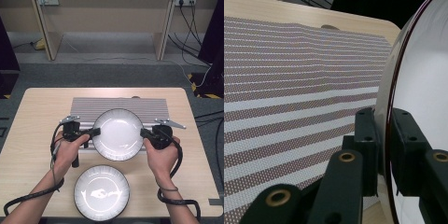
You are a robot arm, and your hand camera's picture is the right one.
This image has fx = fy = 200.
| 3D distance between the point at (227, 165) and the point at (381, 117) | 15.1 cm. |
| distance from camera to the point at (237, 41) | 28.1 cm. |
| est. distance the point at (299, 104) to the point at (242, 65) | 8.2 cm. |
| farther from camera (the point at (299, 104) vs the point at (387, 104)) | The point at (299, 104). |
